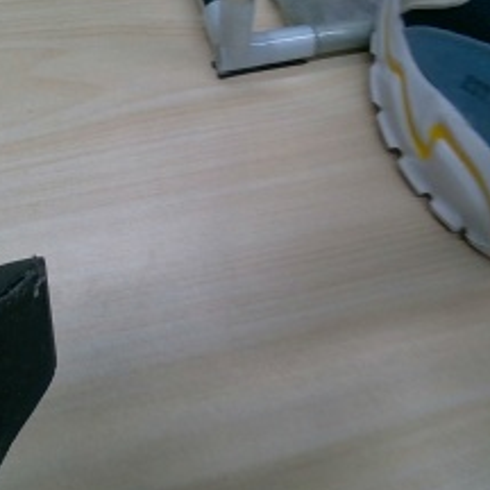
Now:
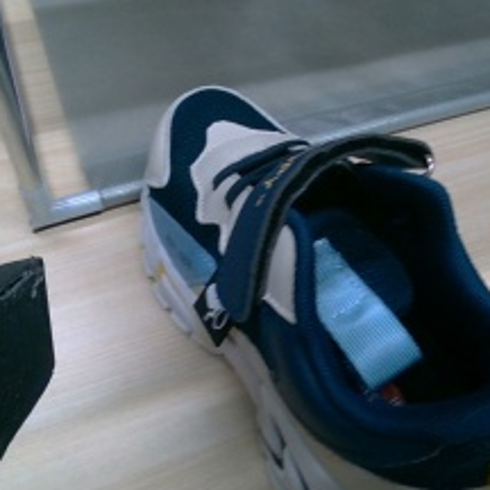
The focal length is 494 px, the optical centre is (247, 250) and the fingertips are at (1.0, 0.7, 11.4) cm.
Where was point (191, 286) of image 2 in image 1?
out of view
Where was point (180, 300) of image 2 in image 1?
[469, 178]
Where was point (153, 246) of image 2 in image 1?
[422, 99]
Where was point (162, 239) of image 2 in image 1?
[444, 87]
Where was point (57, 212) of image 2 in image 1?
[259, 50]
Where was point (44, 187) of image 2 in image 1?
[251, 7]
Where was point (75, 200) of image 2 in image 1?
[283, 37]
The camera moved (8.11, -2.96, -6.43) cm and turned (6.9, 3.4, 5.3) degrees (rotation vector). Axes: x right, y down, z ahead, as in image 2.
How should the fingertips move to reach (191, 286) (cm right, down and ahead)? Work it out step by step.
Same point in image 1: out of view, so can't triangulate
Depth by eye: about 19.7 cm
Right of the camera = (x - centre x) * depth / focal length = (191 - 247) * 19.7 / 494 = -2.2 cm
Down from the camera = (y - centre y) * depth / focal length = (286 - 250) * 19.7 / 494 = 1.4 cm
From the fingertips = (right, down, depth) - fingertips = (-2.2, 1.4, 19.7) - (1.0, 0.7, 11.4) = (-3.2, 0.7, 8.3) cm
Between the fingers? no
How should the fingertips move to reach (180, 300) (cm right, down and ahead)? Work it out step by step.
Same point in image 1: (469, 178)
Lens distortion: small
Corrected for the turn = (469, 178) rotated by (-6.9, -3.4, -5.3) degrees = (428, 221)
Disparity in x = 428 - 180 = 248 px
Pixels from centre = 428 - 247 = 181 px
Depth = (focal length * move right - pixels from centre * move ahead) / disparity = (494 * 8.11 - 181 * (-6.43)) / 248 = (4006.34 - (-1163.83)) / 248 = 5170.17 / 248 = 20.8 cm
Right of the camera = (x - centre x) * depth / focal length = (180 - 247) * 20.8 / 494 = -2.8 cm
Down from the camera = (y - centre y) * depth / focal length = (300 - 250) * 20.8 / 494 = 2.1 cm
From the fingertips = (right, down, depth) - fingertips = (-2.8, 2.1, 20.8) - (1.0, 0.7, 11.4) = (-3.8, 1.4, 9.4) cm
Between the fingers? no
